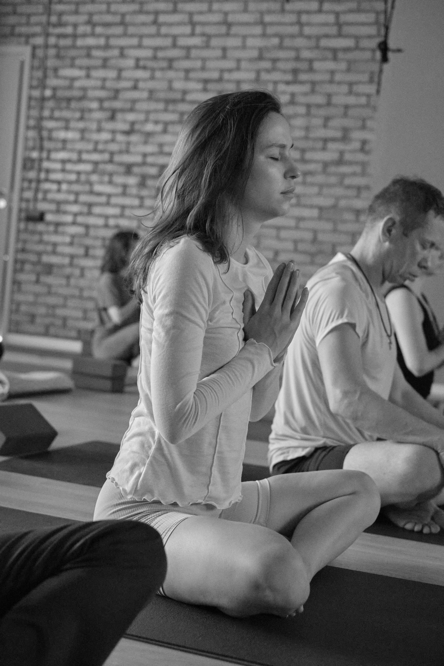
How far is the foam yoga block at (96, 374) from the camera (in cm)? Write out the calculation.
Edges: (72, 371), (125, 377)
Real size ≈ 27.9 cm
Apparent size = √((125 - 72)² + (377 - 371)²) = 53 px
Focal length ≈ 980 px
Depth = focal length · real size / apparent size = 980 · 27.9 / 53 = 515.9 cm
